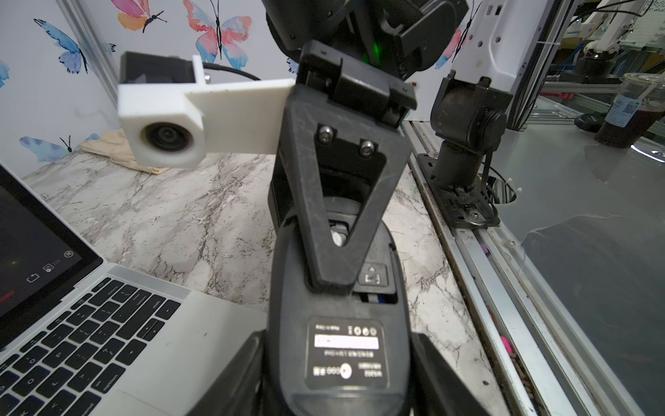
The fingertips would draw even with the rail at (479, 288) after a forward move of 13.6 centimetres.
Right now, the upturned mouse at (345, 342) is 3.0 centimetres from the gripper tips.
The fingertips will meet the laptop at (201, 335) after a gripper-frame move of 11.9 centimetres to the left, 9.7 centimetres down and 7.6 centimetres forward.
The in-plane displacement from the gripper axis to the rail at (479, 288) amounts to 16.1 centimetres to the right and 10.2 centimetres down.
